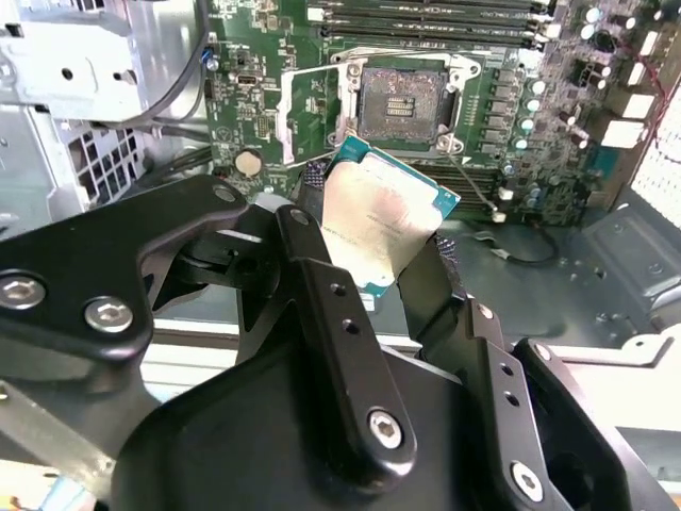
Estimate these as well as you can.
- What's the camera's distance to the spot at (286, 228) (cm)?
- Maybe 10.4cm.
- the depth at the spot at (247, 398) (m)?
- Depth: 0.064m.
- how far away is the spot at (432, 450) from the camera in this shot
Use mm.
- Close to 71mm.
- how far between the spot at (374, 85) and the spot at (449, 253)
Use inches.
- They're about 7.5in apart.
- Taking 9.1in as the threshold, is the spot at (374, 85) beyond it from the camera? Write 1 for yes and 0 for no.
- 1
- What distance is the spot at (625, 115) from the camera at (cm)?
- It's 27.4cm away.
